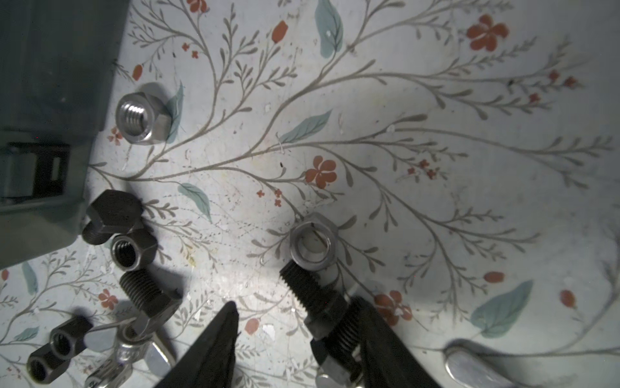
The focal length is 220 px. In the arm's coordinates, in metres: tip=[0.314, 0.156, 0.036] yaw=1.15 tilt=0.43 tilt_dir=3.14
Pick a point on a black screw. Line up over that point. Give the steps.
Black screw: pixel (302, 288)
Going straight down, the gripper lands at: (300, 298)
Offset right in the image ≈ 0.001 m
Offset up in the image ≈ 0.004 m
Image right, in the arm's axes = (cos(yaw), sin(yaw)) = (cos(1.15), sin(1.15)) = (0.408, 0.913)
Image up, in the arm's axes = (-sin(yaw), cos(yaw)) = (-0.913, 0.408)
Move = offset right × image right + offset up × image up = 0.001 × (0.408, 0.913) + 0.004 × (-0.913, 0.408) = (-0.003, 0.003) m
Target = tip + move = (0.314, 0.156) + (-0.003, 0.003) = (0.311, 0.159) m
Length of the move = √((-0.003)² + 0.003²) = 0.004 m
Lined up before moving (within 0.02 m)? 0.004 < 0.02, so yes
